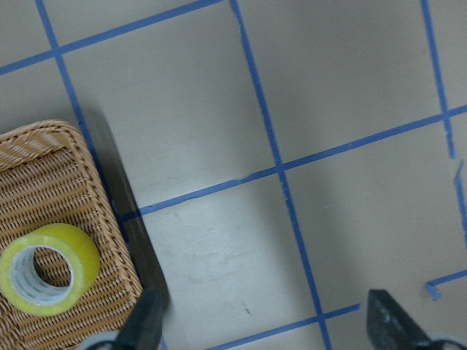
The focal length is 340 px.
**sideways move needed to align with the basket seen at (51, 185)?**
267 mm left

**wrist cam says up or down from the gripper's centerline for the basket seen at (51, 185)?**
Up

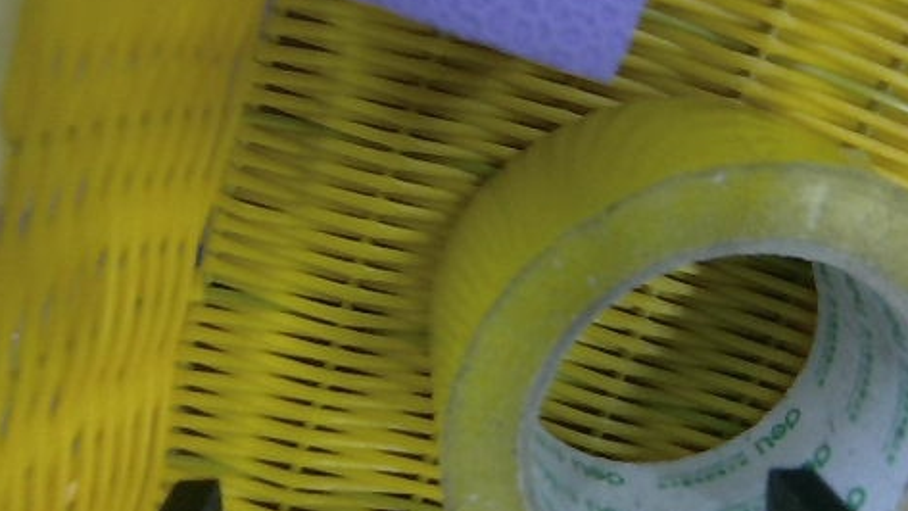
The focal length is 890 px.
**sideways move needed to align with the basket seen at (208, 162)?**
58 mm left

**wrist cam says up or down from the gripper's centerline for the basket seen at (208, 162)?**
Up

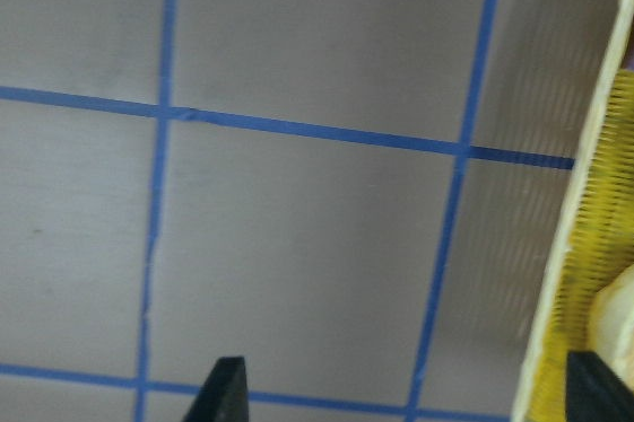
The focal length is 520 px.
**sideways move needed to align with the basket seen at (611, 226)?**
193 mm right

